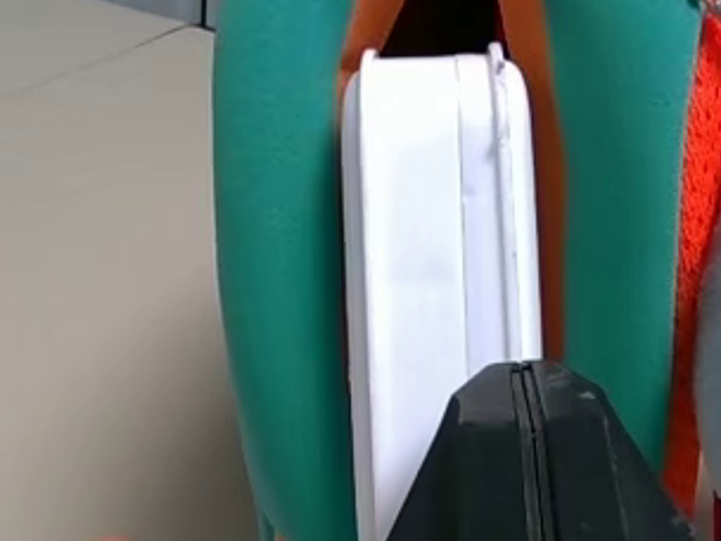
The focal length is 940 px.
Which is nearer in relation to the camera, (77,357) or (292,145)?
(292,145)

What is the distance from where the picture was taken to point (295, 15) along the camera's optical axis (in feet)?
0.516

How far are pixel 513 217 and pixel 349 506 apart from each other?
57 millimetres

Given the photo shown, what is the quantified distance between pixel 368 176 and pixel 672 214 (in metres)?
0.047

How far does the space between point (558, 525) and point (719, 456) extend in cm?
5.8

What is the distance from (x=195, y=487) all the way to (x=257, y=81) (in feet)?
0.687

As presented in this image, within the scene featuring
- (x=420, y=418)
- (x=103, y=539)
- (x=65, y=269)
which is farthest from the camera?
(x=65, y=269)

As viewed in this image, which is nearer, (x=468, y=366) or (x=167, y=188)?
(x=468, y=366)

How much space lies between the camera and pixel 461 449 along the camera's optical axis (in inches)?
3.86

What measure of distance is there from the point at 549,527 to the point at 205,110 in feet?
1.920

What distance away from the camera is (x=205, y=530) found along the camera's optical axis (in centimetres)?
31.5

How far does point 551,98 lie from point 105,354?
0.283m

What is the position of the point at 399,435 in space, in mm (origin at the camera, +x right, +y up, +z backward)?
(6, -25, -139)

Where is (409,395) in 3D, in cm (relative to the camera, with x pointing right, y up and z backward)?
(0.8, -1.9, -14.1)

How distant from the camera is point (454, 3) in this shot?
164 millimetres

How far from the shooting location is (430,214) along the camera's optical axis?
145 mm

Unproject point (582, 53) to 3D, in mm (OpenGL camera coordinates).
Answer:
(35, 33, -146)

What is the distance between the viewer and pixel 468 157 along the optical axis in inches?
5.74

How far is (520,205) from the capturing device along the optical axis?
0.145 m

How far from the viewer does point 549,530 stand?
0.280 feet

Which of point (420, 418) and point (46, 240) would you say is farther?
point (46, 240)

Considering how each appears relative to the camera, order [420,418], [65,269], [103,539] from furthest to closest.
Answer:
[65,269], [103,539], [420,418]

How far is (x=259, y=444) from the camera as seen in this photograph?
0.162 meters
